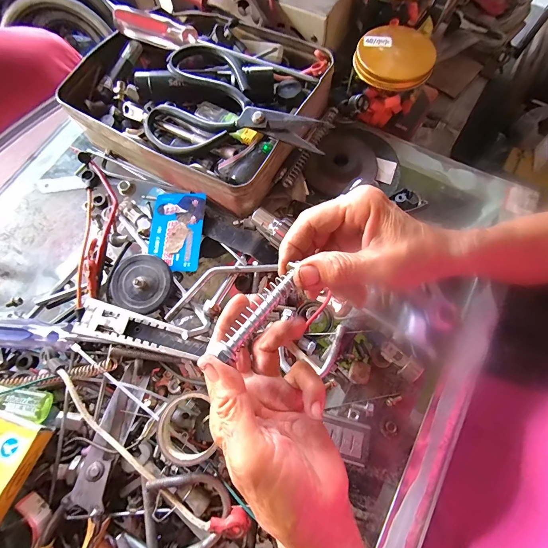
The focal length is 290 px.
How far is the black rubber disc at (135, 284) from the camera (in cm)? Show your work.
Opposite edges: (107, 285), (173, 285)
Actual size ≈ 6.2 cm
Apparent size = 173 − 107 = 66 px
Distance = focal length × actual size ÷ apparent size = 290 × 6.2 ÷ 66 = 27.2 cm
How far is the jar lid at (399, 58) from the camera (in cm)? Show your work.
Opposite edges: (352, 58), (436, 58)
Actual size ≈ 9.1 cm
Apparent size = 436 − 352 = 84 px
Distance = focal length × actual size ÷ apparent size = 290 × 9.1 ÷ 84 = 31.4 cm
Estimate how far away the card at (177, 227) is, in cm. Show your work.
Opposite edges: (183, 193), (173, 271)
Actual size ≈ 8.2 cm
Apparent size = √((183 − 173)² + (271 − 193)²) = 79 px
Distance = focal length × actual size ÷ apparent size = 290 × 8.2 ÷ 79 = 30.1 cm
